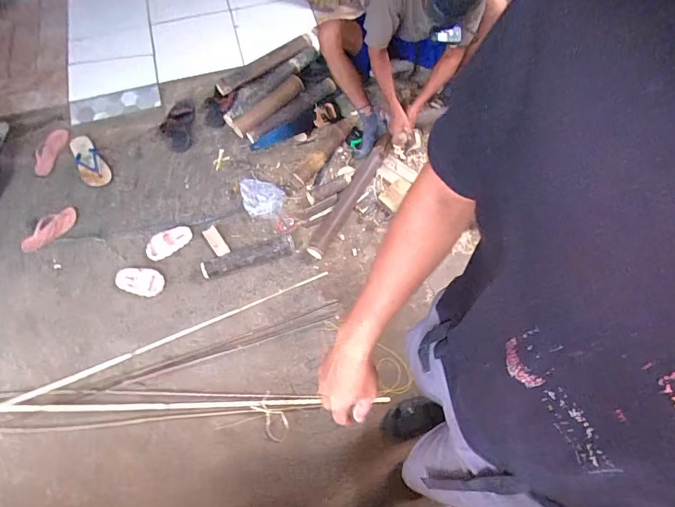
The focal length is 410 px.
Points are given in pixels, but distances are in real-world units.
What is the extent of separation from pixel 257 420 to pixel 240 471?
0.518 feet

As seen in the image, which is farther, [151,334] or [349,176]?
[349,176]

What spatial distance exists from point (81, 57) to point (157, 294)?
1389 millimetres

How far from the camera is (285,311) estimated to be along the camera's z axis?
155.2cm

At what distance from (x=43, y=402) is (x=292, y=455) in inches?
33.98

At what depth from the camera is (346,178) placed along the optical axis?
1.74m

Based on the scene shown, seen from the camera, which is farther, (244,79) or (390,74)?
(244,79)

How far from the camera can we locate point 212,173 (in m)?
1.79

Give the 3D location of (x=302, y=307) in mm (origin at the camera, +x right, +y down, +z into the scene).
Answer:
(-131, 203, 1560)

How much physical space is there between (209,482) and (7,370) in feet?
2.73

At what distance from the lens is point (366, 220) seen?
1661mm

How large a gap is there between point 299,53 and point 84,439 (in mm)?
1790

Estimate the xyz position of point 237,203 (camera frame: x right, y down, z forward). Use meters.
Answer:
(-0.417, -0.208, 1.725)

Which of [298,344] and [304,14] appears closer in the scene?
[298,344]

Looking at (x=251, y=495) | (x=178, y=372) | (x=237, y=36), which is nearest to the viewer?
(x=251, y=495)

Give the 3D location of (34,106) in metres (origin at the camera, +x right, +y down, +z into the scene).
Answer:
(-1.523, -0.740, 2.095)

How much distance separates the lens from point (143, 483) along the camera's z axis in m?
1.33

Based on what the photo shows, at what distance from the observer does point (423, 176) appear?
481mm

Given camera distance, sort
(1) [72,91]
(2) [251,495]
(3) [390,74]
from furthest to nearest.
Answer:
(1) [72,91]
(3) [390,74]
(2) [251,495]

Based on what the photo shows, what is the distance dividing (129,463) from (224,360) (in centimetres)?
42.7

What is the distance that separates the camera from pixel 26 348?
1507 mm

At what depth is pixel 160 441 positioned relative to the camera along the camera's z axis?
4.526 feet

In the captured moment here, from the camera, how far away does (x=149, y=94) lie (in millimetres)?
1991
